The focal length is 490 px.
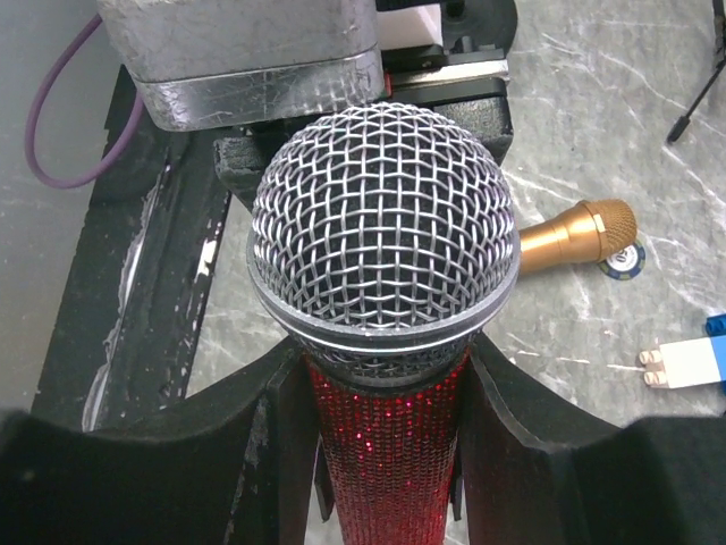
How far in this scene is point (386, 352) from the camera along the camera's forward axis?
0.076m

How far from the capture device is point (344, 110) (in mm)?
81

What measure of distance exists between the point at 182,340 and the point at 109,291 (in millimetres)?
75

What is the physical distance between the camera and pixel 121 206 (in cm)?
44.3

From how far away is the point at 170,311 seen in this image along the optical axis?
0.423 m

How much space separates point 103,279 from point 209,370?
0.393 feet

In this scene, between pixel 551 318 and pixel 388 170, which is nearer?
pixel 388 170

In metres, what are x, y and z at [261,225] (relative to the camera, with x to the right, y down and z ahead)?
(-0.016, -0.008, 0.083)

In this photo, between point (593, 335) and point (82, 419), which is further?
point (82, 419)

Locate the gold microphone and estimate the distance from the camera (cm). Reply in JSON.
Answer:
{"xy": [577, 235], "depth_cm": 35.7}

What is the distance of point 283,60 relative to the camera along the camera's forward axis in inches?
3.14

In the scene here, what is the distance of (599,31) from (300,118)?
421 millimetres

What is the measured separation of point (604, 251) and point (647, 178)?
0.326 feet

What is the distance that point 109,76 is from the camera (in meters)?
0.471

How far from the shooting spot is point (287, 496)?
0.311 feet

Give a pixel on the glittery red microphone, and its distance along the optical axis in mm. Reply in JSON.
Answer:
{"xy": [390, 455], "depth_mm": 111}

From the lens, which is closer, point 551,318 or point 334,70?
point 334,70

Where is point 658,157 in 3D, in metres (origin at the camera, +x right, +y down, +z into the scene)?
(0.256, -0.100, 0.402)

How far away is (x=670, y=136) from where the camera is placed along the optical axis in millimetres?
399
